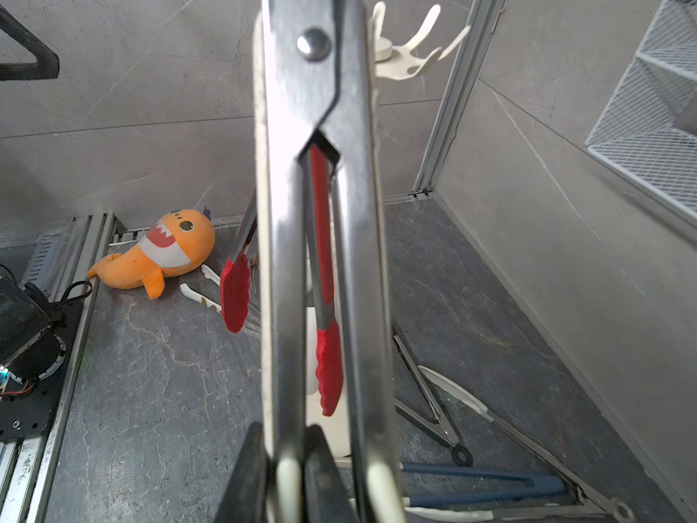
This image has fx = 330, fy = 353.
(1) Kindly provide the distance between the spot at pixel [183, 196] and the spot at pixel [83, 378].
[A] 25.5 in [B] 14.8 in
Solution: [B] 14.8 in
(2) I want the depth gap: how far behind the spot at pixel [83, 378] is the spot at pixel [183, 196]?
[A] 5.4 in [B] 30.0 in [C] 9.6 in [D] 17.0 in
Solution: [C] 9.6 in
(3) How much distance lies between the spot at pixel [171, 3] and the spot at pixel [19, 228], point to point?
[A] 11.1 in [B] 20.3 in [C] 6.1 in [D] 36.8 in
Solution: [B] 20.3 in
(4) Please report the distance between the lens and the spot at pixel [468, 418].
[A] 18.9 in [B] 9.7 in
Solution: [A] 18.9 in
